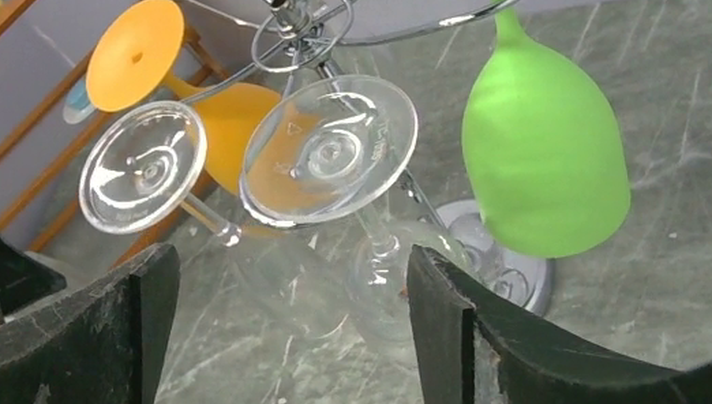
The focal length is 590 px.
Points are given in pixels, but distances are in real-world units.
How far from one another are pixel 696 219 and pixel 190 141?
16.22 inches

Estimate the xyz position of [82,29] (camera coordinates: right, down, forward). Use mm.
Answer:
(-426, -269, 884)

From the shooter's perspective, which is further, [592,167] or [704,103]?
[704,103]

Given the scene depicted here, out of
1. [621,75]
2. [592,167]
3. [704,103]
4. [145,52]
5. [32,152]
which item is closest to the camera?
[592,167]

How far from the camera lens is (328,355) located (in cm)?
56.3

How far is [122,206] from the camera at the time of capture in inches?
10.32

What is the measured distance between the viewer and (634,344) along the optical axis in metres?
0.461

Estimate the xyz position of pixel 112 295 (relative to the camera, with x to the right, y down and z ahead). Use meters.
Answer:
(-0.046, 0.018, 0.109)

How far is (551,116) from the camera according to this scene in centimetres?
27.4

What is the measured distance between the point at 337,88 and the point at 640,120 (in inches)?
16.04

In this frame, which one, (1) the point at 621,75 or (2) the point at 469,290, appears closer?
(2) the point at 469,290

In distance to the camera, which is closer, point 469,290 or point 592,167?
point 469,290

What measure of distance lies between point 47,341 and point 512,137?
233 mm

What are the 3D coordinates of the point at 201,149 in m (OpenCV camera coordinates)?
(-0.068, -0.023, 0.256)

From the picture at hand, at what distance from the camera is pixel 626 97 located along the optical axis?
56.4 cm

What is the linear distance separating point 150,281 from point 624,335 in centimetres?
42.5

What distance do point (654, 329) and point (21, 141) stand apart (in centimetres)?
71.4

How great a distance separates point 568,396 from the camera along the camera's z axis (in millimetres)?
65

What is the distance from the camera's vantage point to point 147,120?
281mm

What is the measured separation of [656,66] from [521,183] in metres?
0.361

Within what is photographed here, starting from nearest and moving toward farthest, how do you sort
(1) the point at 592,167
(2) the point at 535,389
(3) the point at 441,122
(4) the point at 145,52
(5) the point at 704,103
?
(2) the point at 535,389 < (1) the point at 592,167 < (4) the point at 145,52 < (5) the point at 704,103 < (3) the point at 441,122

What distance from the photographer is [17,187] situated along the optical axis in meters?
0.709

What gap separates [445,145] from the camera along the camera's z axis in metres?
0.624
